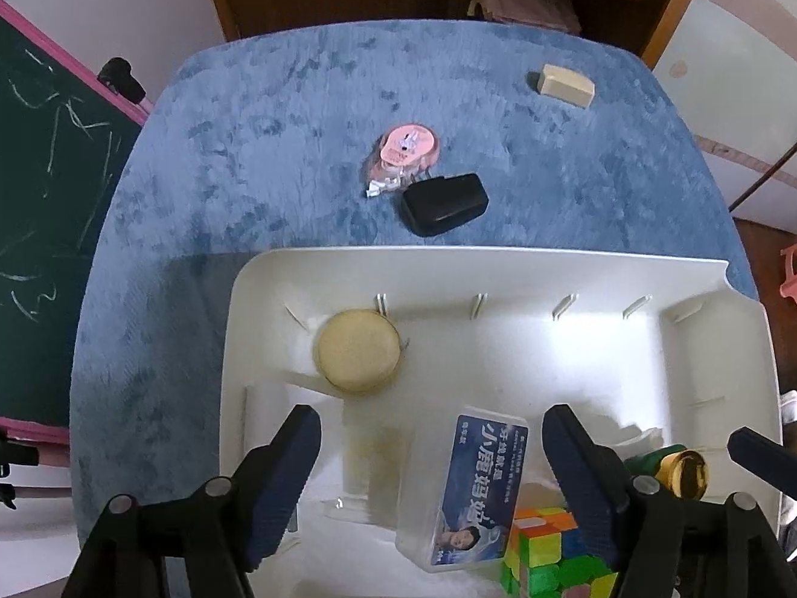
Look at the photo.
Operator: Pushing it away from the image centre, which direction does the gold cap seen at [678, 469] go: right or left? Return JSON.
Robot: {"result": "right"}
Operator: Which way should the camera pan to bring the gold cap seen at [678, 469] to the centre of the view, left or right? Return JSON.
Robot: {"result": "right"}
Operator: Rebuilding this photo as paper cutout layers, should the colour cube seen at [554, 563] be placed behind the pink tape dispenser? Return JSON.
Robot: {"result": "no"}
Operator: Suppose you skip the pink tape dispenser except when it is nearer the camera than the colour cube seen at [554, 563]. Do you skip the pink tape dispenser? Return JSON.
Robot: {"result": "yes"}
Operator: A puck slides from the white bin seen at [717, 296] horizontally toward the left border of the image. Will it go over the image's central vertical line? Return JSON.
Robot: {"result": "yes"}
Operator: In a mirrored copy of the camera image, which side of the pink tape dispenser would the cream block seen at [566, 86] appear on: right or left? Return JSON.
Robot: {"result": "left"}
